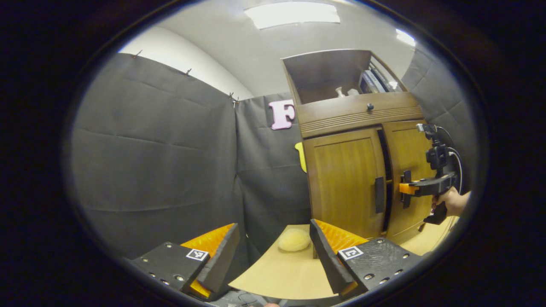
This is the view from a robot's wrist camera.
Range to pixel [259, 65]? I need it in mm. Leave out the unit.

919

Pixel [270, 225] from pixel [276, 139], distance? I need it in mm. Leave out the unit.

385

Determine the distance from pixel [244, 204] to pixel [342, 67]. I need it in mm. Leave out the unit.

655

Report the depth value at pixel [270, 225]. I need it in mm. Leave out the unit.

468

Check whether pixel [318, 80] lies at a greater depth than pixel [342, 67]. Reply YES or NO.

YES.

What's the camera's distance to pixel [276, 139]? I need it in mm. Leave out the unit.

510

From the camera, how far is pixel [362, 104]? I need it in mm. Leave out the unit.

193

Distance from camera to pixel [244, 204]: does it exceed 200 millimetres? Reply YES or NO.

YES.

